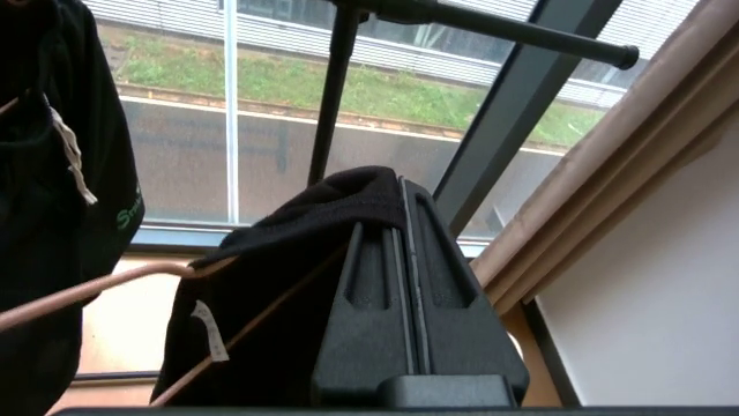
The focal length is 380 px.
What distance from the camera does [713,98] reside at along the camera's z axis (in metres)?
0.52

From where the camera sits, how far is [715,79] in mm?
497

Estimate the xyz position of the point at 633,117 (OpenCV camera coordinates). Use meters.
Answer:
(0.372, -0.130, 0.504)

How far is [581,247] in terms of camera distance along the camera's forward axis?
77.3cm

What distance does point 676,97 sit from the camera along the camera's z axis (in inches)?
19.74

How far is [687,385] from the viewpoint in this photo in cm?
100.4

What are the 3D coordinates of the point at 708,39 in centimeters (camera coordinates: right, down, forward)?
(42.8, -21.3, 45.1)

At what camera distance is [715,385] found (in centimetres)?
94.6

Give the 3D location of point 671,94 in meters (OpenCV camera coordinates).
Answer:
(0.423, -0.161, 0.500)

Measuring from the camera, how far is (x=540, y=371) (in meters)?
1.45

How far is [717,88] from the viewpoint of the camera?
50.7 centimetres

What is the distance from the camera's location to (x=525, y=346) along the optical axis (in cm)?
151.0
